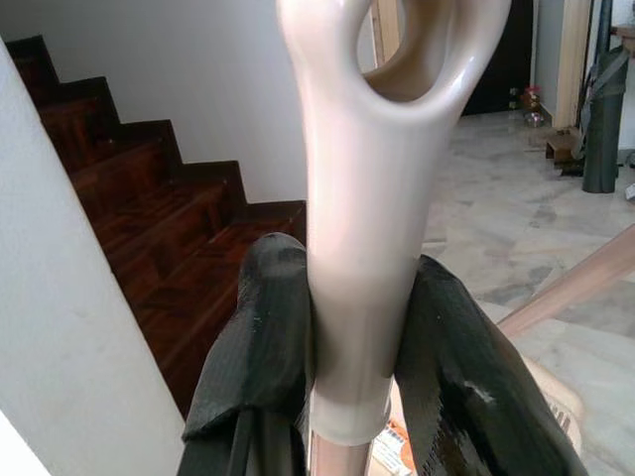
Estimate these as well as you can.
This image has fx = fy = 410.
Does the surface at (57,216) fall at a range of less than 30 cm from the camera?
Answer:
nope
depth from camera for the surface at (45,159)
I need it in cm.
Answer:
34.2
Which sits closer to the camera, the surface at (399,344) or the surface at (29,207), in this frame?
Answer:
surface at (399,344)
